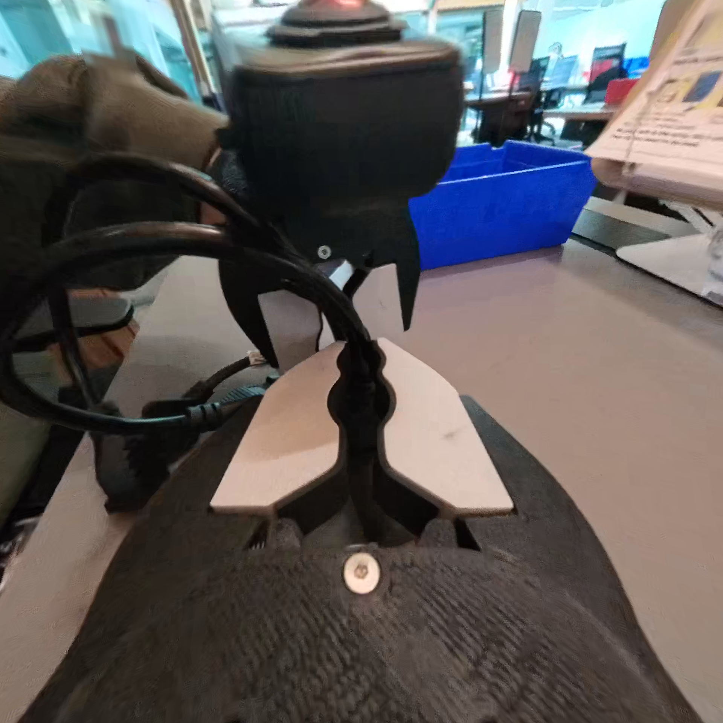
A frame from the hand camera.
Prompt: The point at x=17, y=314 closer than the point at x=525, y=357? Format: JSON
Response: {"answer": true}

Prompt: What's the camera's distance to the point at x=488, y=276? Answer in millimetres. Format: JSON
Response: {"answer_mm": 374}

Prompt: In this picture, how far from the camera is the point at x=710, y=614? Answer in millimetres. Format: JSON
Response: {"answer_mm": 131}

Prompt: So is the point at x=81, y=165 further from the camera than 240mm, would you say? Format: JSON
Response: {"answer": false}

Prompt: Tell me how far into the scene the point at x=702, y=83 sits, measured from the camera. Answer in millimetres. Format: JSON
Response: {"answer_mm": 268}

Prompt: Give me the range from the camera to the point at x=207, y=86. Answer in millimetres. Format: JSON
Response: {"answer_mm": 3951}

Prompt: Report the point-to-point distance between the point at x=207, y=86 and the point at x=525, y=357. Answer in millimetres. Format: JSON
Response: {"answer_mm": 5568}

